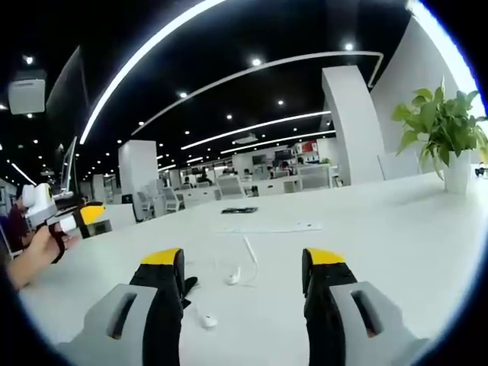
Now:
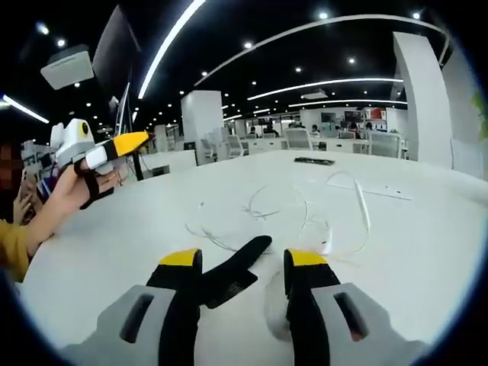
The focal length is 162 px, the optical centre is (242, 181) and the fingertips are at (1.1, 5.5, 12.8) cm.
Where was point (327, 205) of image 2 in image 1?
[241, 250]
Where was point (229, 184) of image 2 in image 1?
[166, 241]
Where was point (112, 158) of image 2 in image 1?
[77, 227]
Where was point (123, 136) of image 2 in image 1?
[88, 208]
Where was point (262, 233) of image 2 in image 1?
[191, 276]
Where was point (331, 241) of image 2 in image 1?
[239, 274]
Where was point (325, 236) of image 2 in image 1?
[232, 272]
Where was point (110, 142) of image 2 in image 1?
[77, 211]
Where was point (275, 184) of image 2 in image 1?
[203, 238]
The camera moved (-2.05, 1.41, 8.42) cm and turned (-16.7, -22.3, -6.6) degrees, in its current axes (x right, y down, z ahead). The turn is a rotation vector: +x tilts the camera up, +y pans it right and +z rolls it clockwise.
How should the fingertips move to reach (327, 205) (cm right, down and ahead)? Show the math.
Same point in image 1: (241, 250)
Lens distortion: too large to triangulate
Estimated depth ≈ 22.0 cm
Right of the camera ≈ 12.8 cm
Down from the camera ≈ 3.6 cm
From the fingertips = (right, down, depth) − fingertips = (12.8, 3.6, 22.0) − (1.1, 5.5, 12.8) = (11.7, -1.9, 9.2) cm
If I closed now, would that point be between the fingertips? no
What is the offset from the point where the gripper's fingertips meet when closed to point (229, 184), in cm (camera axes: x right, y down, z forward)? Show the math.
Same point in image 1: (166, 241)
Lens distortion: too large to triangulate
Estimated depth ≈ 37.7 cm
Right of the camera ≈ -3.1 cm
Down from the camera ≈ 0.5 cm
From the fingertips = (right, down, depth) − fingertips = (-3.1, 0.5, 37.7) − (1.1, 5.5, 12.8) = (-4.2, -5.0, 24.9) cm
If I closed now, would that point be between the fingertips? no
